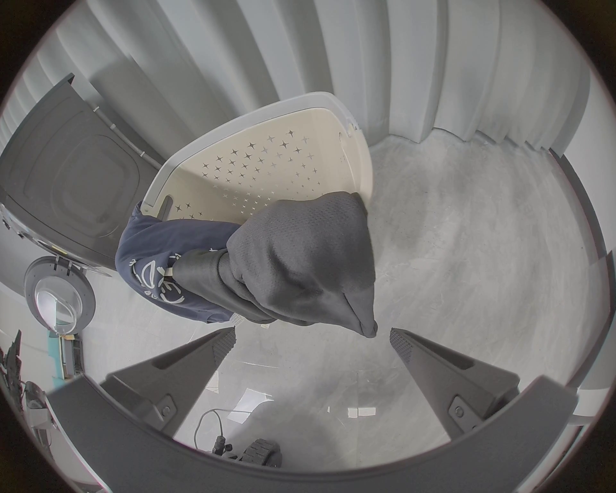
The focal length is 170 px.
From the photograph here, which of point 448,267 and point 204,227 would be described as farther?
point 448,267

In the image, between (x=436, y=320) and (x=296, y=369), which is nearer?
(x=436, y=320)

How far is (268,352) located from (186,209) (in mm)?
434

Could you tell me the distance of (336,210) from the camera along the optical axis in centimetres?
10.4

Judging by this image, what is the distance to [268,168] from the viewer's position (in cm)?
34.2

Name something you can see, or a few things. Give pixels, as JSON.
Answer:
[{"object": "grey cloth", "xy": [303, 257]}]

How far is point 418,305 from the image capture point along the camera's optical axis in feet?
1.20

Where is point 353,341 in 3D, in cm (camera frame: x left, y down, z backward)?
(-11.3, 24.0, -37.8)

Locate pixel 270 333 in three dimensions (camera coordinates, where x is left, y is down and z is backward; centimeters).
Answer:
(10.9, 25.1, -43.8)

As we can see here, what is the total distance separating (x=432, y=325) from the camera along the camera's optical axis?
13.25 inches

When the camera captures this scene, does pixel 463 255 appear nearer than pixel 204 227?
No

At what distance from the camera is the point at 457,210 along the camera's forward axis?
1.399 ft

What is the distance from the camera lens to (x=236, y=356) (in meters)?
0.43

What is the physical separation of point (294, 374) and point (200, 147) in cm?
58.9

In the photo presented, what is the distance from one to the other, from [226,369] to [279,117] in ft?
2.22

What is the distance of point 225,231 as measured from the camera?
1.121 ft

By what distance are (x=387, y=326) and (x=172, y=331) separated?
2.623ft

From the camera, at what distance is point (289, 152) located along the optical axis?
0.30 metres
